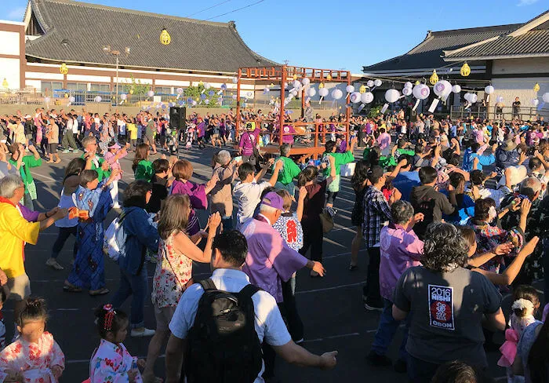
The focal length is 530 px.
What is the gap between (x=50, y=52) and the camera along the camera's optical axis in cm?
3612

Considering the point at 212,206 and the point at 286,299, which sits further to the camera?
the point at 212,206

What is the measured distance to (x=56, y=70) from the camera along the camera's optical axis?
36062 mm

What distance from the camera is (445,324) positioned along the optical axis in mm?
2982

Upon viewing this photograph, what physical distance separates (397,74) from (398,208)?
118 feet

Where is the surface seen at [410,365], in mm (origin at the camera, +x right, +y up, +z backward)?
(817, -1042, -3189)

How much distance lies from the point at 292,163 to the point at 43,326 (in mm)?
4773

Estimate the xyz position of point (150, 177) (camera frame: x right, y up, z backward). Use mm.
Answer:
(-1717, 190, -7340)

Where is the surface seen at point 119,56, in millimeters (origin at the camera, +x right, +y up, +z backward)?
(-11621, 10150, -39875)

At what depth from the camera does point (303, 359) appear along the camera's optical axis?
2678 mm

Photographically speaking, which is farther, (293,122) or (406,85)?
(406,85)

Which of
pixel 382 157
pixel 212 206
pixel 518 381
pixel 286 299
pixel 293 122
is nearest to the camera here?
pixel 518 381

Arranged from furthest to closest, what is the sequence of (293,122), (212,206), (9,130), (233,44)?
(233,44), (9,130), (293,122), (212,206)

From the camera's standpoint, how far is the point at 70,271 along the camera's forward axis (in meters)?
7.12

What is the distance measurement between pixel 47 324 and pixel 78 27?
134ft

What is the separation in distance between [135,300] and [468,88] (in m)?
32.0

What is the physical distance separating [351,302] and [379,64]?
37.9 m

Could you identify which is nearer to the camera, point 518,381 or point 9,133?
point 518,381

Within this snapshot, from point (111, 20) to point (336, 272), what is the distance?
140 feet

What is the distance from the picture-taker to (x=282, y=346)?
8.77 ft

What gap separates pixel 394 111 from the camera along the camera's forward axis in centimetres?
3656

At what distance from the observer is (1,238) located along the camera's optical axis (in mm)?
4332

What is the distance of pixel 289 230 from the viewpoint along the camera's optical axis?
4.91 meters
